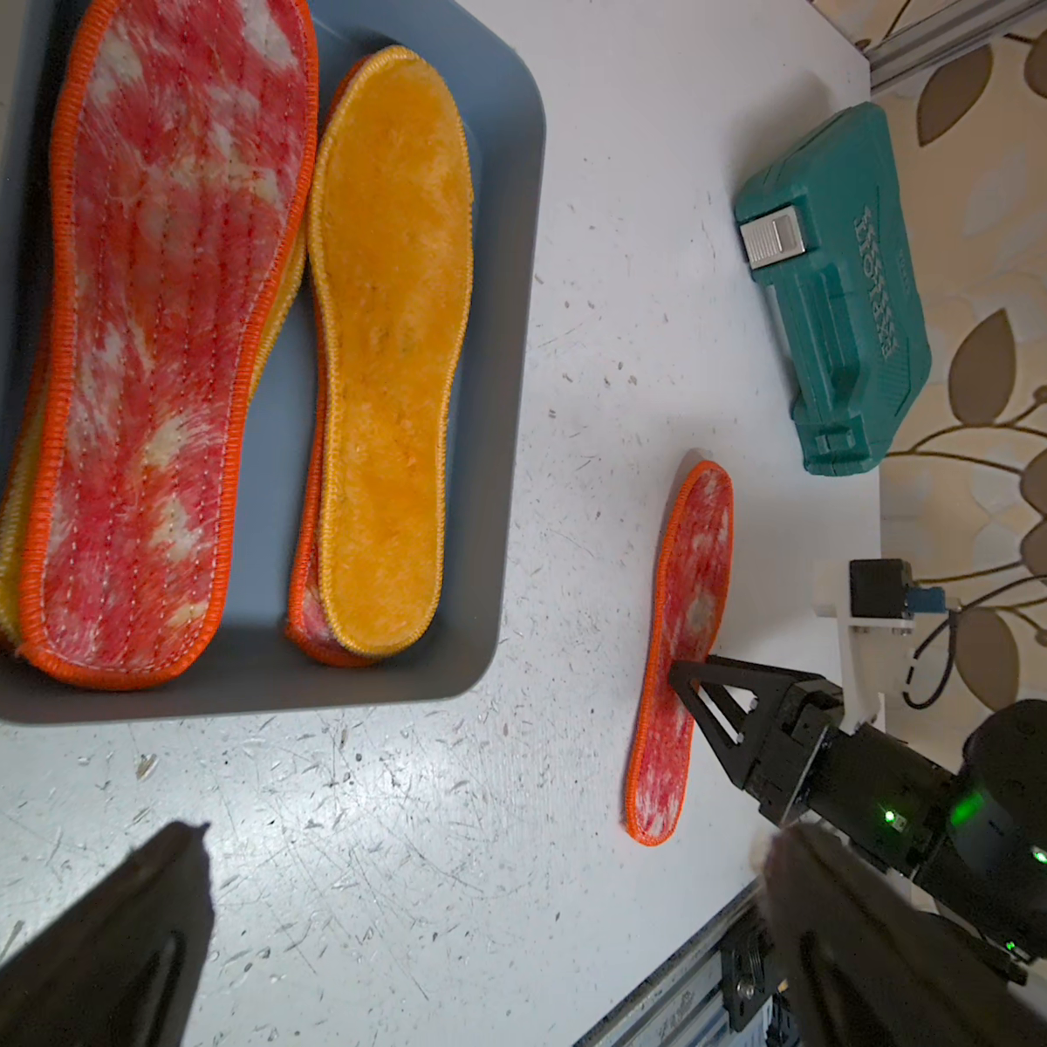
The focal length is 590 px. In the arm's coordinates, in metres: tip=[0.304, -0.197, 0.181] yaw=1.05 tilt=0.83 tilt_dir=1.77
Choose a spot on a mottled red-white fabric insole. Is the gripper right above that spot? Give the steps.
Mottled red-white fabric insole: at (691, 579)
Spot straight below the gripper: (240, 693)
Gap right in the image ≈ 0.304 m
Gap up in the image ≈ 0.025 m
Image right, in the arm's axes = (cos(yaw), sin(yaw)) = (cos(1.05), sin(1.05)) = (0.498, 0.867)
Image up, in the arm's axes = (-sin(yaw), cos(yaw)) = (-0.867, 0.498)
Move = gap right × image right + gap up × image up = 0.304 × (0.498, 0.867) + 0.025 × (-0.867, 0.498) = (0.130, 0.276) m
Target = tip + move = (0.304, -0.197) + (0.130, 0.276) = (0.434, 0.079) m
Length of the move = √(0.130² + 0.276²) = 0.305 m
Lined up (within 0.02 m)? 0.305 ≥ 0.02, so no
